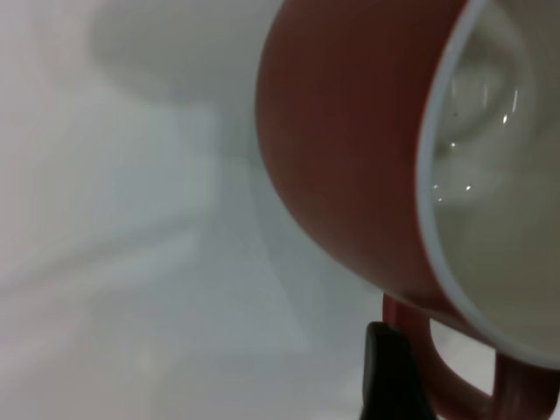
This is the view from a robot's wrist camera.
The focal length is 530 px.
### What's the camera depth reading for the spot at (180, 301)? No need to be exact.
The camera depth at the spot at (180, 301) is 178 mm.

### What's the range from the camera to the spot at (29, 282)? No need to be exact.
Looking through the camera, the spot at (29, 282) is about 164 mm away.

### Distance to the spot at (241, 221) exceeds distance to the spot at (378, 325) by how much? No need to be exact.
Relative to the camera, the spot at (241, 221) is deeper than the spot at (378, 325) by 55 mm.

